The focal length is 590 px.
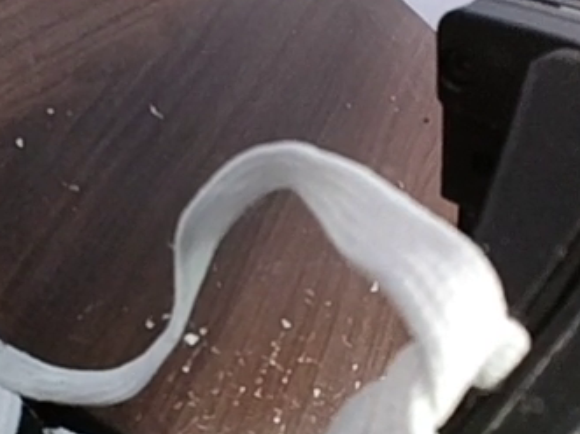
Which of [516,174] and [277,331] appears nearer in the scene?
[516,174]

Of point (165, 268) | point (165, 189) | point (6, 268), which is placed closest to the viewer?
point (6, 268)

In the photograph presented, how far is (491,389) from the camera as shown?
5.5cm

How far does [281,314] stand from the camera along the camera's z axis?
0.740 feet

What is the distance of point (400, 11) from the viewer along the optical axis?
530mm

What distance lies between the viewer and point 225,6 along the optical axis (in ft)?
1.08

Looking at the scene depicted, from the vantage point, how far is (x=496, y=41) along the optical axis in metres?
0.09

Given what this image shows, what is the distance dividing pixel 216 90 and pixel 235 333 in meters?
0.13

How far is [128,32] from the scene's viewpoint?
0.26m

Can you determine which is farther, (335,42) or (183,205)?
(335,42)

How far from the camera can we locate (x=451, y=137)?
0.11 m

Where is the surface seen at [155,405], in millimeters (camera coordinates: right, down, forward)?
(-41, 58, 171)

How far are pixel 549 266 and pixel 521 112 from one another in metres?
0.02

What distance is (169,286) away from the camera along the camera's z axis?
198mm

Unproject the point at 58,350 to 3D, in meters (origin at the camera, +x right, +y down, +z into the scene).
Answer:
(-0.068, 0.039, 0.160)

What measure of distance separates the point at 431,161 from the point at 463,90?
291mm

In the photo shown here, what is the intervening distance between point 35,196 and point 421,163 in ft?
0.84
